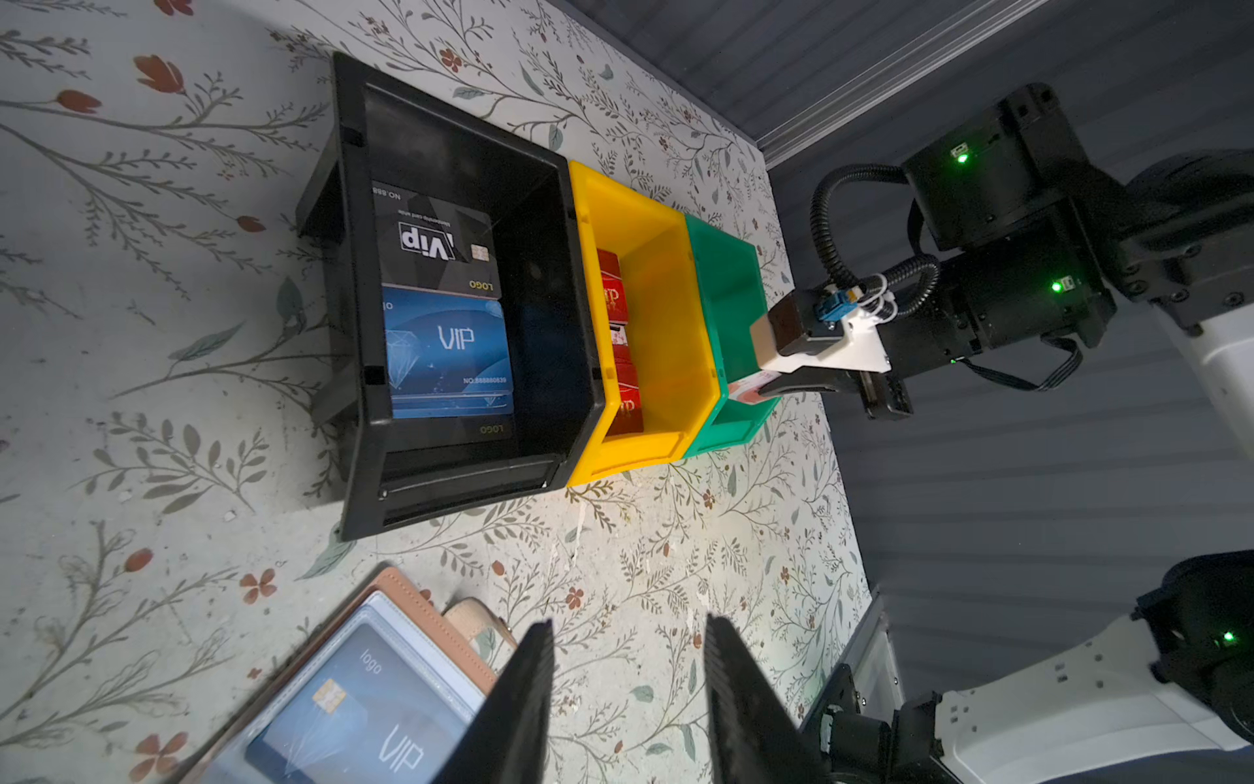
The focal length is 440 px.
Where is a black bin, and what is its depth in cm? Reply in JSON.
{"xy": [411, 480], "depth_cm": 19.5}
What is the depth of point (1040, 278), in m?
0.241
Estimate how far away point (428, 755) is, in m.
0.207
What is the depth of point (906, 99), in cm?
63.5
